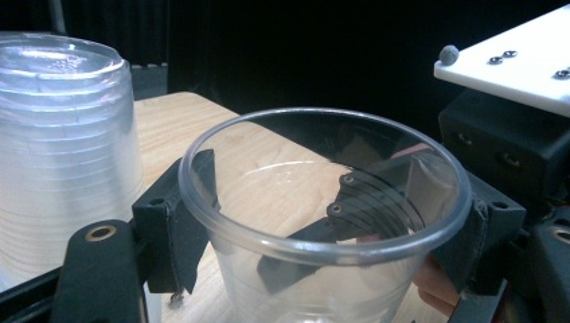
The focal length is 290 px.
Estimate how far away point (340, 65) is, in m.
0.952
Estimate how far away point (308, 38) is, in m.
1.018
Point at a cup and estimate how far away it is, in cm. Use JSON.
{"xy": [326, 193], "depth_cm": 14.4}
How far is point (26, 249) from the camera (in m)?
0.114
